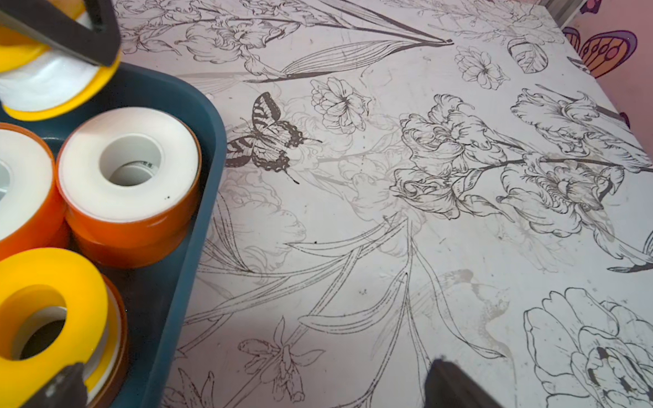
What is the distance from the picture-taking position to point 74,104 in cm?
13.3

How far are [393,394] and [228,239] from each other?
0.12 meters

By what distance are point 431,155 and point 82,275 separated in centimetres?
27.0

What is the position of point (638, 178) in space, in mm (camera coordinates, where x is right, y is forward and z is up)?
(269, 387, 23)

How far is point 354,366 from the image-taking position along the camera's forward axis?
219 mm

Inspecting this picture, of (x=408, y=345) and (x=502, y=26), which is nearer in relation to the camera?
(x=408, y=345)

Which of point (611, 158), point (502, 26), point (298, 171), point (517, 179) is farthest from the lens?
point (502, 26)

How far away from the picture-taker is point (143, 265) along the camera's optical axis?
201mm

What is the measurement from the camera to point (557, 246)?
1.029ft

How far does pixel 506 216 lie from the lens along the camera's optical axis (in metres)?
0.32

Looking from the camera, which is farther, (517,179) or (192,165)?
(517,179)

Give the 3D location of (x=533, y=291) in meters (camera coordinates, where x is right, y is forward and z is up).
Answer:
(0.134, 0.285, -0.053)

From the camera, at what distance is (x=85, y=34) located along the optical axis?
0.12 metres

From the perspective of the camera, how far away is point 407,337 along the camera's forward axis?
238 mm

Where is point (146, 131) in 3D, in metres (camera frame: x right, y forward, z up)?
(-0.098, 0.186, 0.037)

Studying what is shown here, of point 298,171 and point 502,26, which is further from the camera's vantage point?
point 502,26

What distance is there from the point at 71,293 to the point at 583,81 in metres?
0.52

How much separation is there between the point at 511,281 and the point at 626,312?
0.259 ft

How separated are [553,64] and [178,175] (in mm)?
449

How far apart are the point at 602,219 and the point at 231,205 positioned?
29.6 centimetres

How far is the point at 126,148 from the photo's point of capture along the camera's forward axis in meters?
0.18

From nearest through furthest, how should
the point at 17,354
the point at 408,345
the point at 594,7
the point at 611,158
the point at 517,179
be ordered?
the point at 17,354, the point at 408,345, the point at 517,179, the point at 611,158, the point at 594,7

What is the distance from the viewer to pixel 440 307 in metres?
0.26
